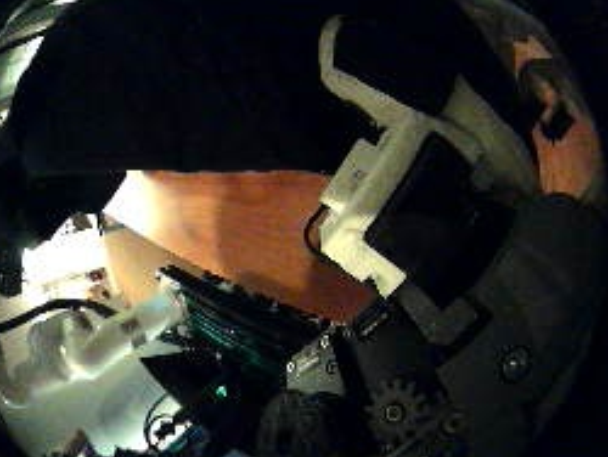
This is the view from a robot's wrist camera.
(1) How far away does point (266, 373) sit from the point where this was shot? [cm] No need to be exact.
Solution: 33 centimeters.
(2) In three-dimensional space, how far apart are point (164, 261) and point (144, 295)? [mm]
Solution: 1771 millimeters.
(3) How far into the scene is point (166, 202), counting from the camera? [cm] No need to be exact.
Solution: 23 centimeters.
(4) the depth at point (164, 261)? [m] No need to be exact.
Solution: 1.77 meters.
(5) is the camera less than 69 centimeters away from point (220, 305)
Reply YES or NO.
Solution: YES.
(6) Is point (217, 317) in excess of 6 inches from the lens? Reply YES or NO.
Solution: YES.
